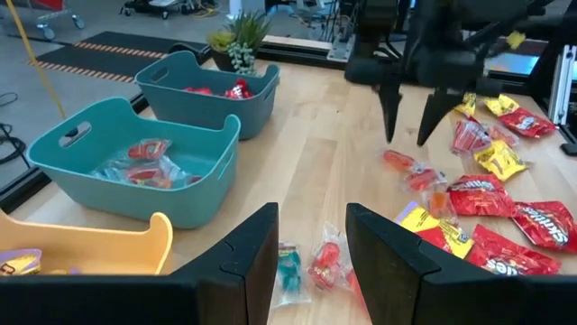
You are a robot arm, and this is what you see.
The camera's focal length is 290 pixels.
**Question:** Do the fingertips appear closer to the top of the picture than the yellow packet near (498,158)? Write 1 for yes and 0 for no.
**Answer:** 0.

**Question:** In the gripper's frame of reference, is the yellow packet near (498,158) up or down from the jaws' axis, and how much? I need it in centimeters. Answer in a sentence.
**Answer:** The gripper's vertical error to the yellow packet near (498,158), expressed in its own frame, is 7.7 cm down.

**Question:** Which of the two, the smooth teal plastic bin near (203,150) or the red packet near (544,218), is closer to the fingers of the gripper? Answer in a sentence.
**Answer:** Of the smooth teal plastic bin near (203,150) and the red packet near (544,218), the one with less distance to the fingertips is the smooth teal plastic bin.

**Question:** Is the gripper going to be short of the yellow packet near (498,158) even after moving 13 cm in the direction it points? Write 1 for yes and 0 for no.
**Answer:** 1

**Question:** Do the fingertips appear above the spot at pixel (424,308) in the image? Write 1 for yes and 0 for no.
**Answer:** 1.

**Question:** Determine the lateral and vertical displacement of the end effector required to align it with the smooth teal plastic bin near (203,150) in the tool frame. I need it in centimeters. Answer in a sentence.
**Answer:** In the end effector's frame, pointing the fingers straight at the smooth teal plastic bin near (203,150) calls for a shift of 13.1 cm to the left and 6.2 cm down.

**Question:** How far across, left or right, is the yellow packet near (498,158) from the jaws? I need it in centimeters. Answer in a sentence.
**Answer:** Measured left/right from the fingertips, the yellow packet near (498,158) sits 28.5 cm to the right.

